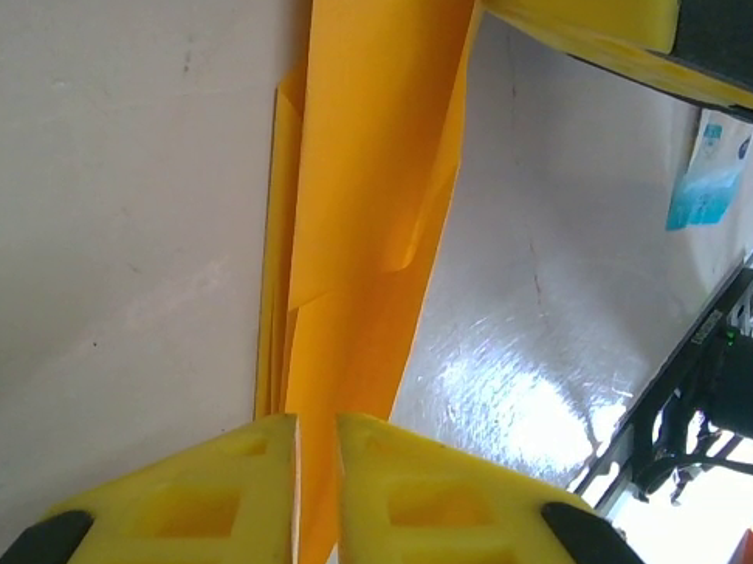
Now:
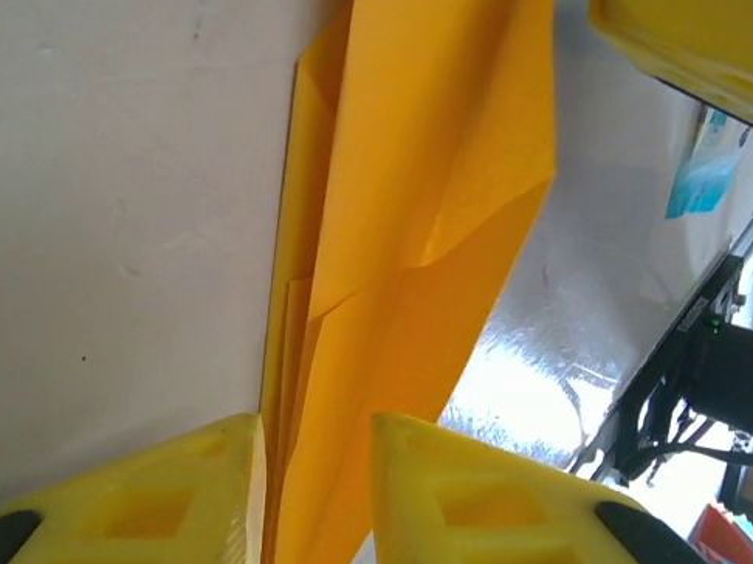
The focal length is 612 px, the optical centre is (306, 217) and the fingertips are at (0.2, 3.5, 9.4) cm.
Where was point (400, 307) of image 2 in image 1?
[387, 310]
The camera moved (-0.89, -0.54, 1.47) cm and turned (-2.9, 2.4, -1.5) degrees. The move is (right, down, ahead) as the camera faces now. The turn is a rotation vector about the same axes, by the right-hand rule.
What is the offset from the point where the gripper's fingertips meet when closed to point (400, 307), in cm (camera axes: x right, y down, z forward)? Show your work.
Same point in image 1: (387, 310)
Lens distortion: small
Corrected for the turn = (387, 310) rotated by (2.9, -2.4, 1.5) degrees = (359, 280)
Disparity in x = 359 - 400 = -41 px
Pixels from centre = 359 - 306 = 53 px
Depth = (focal length · move right - pixels from centre · move ahead) / disparity = (612 · (-0.89) - 53 · 1.47) / (-41) = (-544.68 - 77.91) / (-41) = -622.59 / (-41) = 15.2 cm
Right of the camera = (x - centre x) · depth / focal length = (400 - 306) · 15.2 / 612 = 2.3 cm
Down from the camera = (y - centre y) · depth / focal length = (307 - 217) · 15.2 / 612 = 2.2 cm
From the fingertips = (right, down, depth) - fingertips = (2.3, 2.2, 15.2) - (0.2, 3.5, 9.4) = (2.1, -1.3, 5.8) cm
Between the fingers? no
